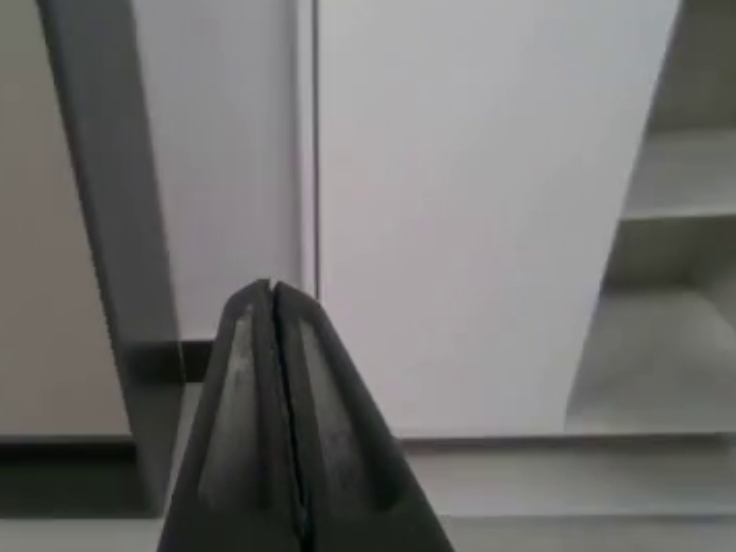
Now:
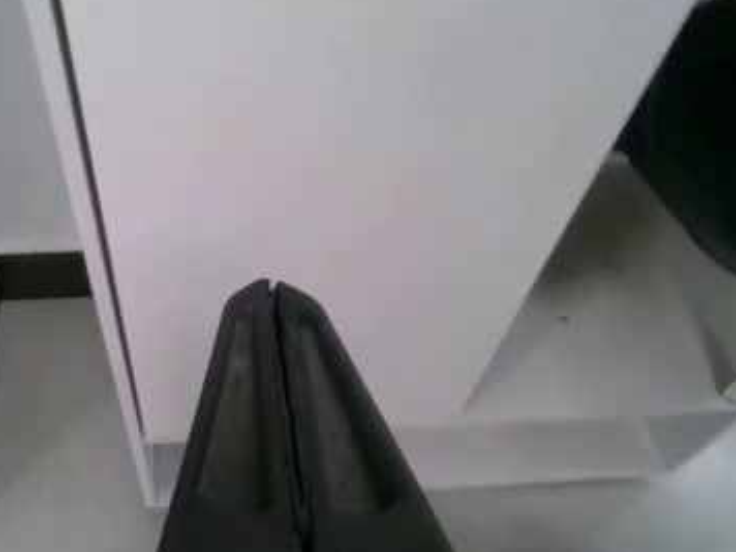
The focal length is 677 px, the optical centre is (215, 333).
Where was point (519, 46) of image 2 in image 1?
[564, 129]
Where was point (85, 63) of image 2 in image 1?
[323, 145]
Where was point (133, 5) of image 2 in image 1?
[352, 113]
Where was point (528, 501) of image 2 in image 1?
[639, 530]
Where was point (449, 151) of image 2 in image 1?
[530, 195]
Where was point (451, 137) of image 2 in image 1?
[530, 186]
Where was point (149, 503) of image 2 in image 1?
hidden
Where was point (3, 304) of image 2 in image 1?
[187, 385]
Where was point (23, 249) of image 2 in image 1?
[209, 336]
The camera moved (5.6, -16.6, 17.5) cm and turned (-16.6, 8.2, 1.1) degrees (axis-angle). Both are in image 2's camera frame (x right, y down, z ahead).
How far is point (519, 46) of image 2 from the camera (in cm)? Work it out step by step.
In image 1: (564, 129)
Lens distortion: small
Corrected for the turn = (564, 129) rotated by (16.6, -8.2, -1.1) degrees = (481, -97)
Shift in y = -97 - 46 = -143 px
Pixels from centre = -97 - 333 = -430 px
Depth = (focal length × move down - pixels from centre × move ahead) / shift = (677 × (-16.6) - (-430) × 17.5) / (-143) = (-11238.2 - (-7525)) / (-143) = -3713.2 / (-143) = 26.0 cm
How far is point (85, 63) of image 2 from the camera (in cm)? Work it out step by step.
In image 1: (323, 145)
Lens distortion: small
Corrected for the turn = (323, 145) rotated by (16.6, -8.2, -1.1) degrees = (226, -89)
Shift in y = -89 - 63 = -152 px
Pixels from centre = -89 - 333 = -422 px
Depth = (focal length × move down - pixels from centre × move ahead) / shift = (677 × (-16.6) - (-422) × 17.5) / (-152) = (-11238.2 - (-7385)) / (-152) = -3853.2 / (-152) = 25.3 cm
